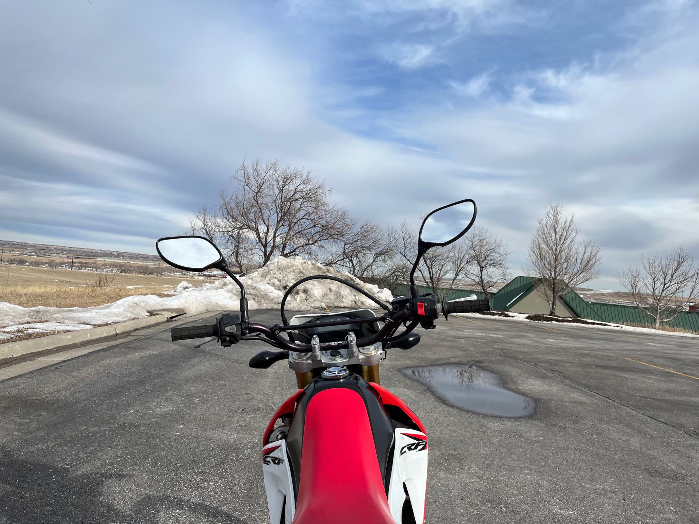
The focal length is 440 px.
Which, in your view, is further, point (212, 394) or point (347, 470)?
point (212, 394)

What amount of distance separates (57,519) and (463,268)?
1515 inches

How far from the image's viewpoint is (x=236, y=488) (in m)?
3.20

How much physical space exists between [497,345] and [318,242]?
27425 millimetres

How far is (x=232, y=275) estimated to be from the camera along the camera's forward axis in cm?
229

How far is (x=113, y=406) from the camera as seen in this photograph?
5.05 m

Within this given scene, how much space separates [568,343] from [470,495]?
10.3m

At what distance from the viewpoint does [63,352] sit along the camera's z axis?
7.82m

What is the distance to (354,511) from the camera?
1.18m

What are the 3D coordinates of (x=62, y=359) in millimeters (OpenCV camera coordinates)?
(-4733, 1609, 7207)

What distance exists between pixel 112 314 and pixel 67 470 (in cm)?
942

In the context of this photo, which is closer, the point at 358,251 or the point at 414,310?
the point at 414,310

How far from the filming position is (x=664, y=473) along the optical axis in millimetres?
3740

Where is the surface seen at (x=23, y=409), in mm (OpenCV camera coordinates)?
(-3554, 1611, 4777)

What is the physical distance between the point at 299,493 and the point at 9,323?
35.0ft

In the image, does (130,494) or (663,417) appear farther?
(663,417)

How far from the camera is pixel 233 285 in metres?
25.6

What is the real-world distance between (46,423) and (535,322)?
21954 mm

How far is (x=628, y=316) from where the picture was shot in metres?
34.2

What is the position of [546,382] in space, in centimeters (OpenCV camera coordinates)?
(307, 188, 683)

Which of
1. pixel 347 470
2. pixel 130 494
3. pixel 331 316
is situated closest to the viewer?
pixel 347 470

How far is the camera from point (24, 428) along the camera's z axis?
14.0 ft

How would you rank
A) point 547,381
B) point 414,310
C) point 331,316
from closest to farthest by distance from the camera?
point 414,310
point 331,316
point 547,381
